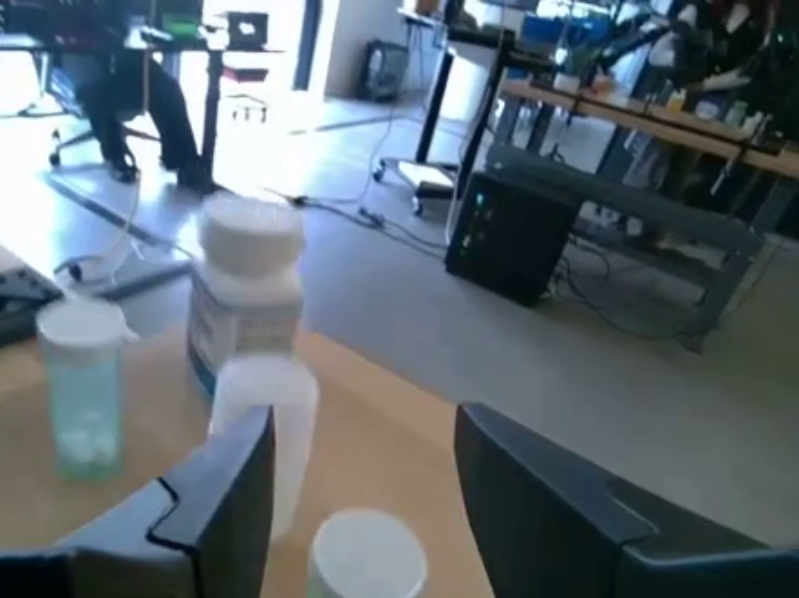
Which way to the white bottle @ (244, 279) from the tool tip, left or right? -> left
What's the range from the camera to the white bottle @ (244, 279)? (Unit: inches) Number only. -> 8.9
